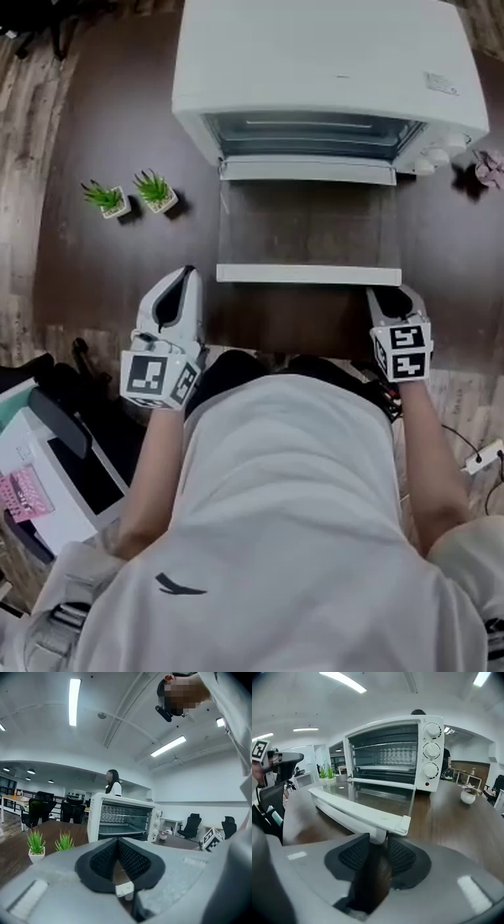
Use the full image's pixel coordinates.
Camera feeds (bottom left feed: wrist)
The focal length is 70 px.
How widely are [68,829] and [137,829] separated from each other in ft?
1.665

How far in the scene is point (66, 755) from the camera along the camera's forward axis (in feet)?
6.015

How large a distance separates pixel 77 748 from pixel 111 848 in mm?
3105

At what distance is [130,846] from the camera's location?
77 millimetres

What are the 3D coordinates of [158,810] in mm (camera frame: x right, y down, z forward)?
(206, 78, 454)

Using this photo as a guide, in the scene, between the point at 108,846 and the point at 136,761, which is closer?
the point at 108,846

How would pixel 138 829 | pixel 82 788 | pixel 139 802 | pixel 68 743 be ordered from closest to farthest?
pixel 139 802 < pixel 138 829 < pixel 68 743 < pixel 82 788

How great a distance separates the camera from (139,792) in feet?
13.634

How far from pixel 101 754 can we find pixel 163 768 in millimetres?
2683

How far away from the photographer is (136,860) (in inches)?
2.58

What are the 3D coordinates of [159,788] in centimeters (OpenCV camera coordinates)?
(155.8, -41.6, 333.9)

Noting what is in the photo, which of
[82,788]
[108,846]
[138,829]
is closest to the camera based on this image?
[108,846]

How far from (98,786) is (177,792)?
12.952 feet

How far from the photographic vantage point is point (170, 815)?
111.16 inches

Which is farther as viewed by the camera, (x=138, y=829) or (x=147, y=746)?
(x=147, y=746)

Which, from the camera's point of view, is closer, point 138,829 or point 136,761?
point 138,829

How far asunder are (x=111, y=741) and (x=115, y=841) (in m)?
3.035

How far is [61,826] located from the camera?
17.27 inches

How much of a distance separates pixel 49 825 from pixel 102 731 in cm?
285.7

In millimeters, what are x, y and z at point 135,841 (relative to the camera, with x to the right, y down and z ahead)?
(14, 60, 95)

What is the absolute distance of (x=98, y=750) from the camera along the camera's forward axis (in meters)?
2.375

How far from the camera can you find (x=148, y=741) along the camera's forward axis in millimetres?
2199

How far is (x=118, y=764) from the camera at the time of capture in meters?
2.797
